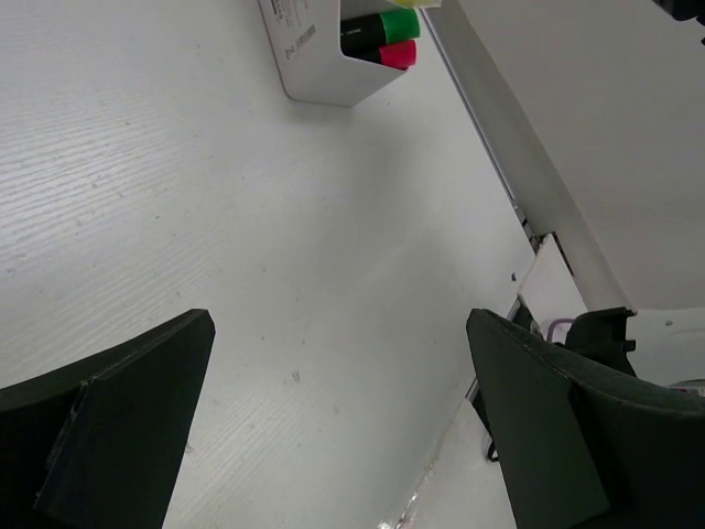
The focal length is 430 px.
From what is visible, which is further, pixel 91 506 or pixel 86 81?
pixel 86 81

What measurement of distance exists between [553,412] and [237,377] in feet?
0.78

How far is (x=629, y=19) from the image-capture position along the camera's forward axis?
55.6 centimetres

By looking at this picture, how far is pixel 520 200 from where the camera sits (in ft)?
2.40

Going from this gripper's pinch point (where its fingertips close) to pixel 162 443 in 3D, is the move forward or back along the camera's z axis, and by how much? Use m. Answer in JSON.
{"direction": "back", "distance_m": 0.037}

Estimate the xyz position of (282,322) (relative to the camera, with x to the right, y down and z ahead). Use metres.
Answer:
(-0.055, 0.039, 0.325)

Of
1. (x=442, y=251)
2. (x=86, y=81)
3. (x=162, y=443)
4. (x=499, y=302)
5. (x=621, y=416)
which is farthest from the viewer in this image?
(x=499, y=302)

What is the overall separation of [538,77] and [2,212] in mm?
662

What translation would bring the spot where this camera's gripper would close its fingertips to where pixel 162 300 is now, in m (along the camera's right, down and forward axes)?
(-0.114, 0.002, 0.117)

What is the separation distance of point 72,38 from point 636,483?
0.34 meters

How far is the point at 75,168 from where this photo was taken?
0.25 m

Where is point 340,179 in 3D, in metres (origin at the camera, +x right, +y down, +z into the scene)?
(-0.014, -0.086, 0.405)

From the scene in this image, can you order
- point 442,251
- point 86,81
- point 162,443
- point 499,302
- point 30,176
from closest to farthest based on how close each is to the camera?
point 162,443 < point 30,176 < point 86,81 < point 442,251 < point 499,302

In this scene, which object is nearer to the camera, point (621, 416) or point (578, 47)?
point (621, 416)

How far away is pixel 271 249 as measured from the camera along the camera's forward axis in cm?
33.2

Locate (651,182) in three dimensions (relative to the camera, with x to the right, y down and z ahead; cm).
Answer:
(44.0, -13.1, 63.4)

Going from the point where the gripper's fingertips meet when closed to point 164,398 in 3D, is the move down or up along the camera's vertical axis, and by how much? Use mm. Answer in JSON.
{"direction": "down", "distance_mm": 18}

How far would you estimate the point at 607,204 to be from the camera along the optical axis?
0.68 meters

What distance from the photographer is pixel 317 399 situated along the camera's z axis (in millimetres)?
331

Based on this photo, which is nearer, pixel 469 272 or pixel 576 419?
pixel 576 419

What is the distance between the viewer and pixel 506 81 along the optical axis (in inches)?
25.64

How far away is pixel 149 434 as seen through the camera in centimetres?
10.5

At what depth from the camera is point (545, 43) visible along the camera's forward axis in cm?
60.6

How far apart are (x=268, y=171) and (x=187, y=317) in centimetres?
23.4

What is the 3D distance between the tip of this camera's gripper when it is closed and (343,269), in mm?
232

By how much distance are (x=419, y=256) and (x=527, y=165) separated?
35.4cm

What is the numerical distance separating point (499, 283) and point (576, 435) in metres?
0.52
